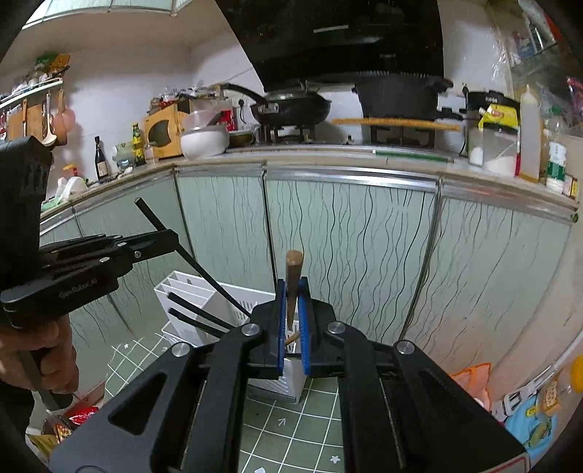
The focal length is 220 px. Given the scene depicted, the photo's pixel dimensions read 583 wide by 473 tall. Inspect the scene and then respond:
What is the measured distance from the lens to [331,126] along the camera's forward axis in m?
0.989

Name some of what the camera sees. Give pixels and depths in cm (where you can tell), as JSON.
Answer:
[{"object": "holder", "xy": [189, 290], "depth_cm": 30.4}, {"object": "black chopstick", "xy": [189, 259]}, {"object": "green grid mat", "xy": [291, 429]}, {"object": "brown wooden chopstick", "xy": [292, 277]}]

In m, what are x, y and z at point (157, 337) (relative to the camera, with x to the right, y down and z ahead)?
(-0.303, 0.242, 0.411)

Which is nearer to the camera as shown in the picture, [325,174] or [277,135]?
[325,174]

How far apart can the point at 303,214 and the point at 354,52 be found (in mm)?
746

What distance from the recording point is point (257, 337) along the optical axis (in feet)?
0.247

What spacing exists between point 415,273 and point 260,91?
1.176 m

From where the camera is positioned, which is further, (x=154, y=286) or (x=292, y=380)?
(x=154, y=286)

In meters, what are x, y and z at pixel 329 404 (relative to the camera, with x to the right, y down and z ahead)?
(0.067, 0.284, 0.285)

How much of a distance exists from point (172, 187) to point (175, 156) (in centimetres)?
32.0

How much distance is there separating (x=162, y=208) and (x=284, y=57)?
867 mm

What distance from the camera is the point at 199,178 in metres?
0.737

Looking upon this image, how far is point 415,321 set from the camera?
519 millimetres

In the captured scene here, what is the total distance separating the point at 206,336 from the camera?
10.39 inches

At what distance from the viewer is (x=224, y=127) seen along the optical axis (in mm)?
724

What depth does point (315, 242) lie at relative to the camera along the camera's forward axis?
1.984 ft

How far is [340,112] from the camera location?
3.088 ft

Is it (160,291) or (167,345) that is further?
(167,345)
